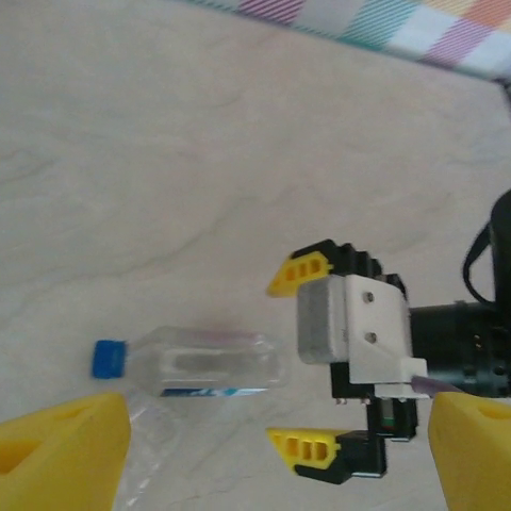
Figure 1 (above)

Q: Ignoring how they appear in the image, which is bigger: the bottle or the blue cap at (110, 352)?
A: bottle
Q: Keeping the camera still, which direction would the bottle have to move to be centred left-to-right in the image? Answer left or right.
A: right
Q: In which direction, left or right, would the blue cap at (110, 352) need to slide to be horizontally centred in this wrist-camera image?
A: right
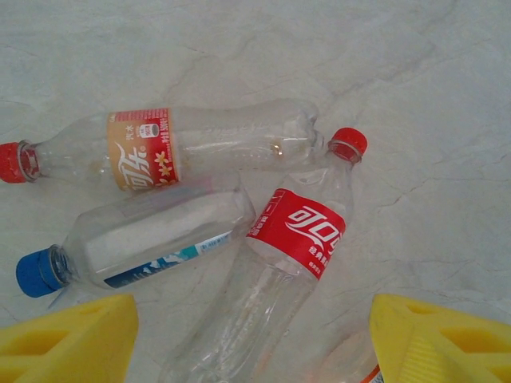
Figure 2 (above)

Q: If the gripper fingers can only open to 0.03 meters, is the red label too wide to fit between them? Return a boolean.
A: true
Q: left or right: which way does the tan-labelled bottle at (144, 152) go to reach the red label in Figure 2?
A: right
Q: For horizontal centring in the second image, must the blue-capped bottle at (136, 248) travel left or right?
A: right
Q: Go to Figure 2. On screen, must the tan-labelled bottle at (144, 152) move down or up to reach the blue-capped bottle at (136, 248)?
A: down
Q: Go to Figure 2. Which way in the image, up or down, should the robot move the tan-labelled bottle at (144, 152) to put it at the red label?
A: down
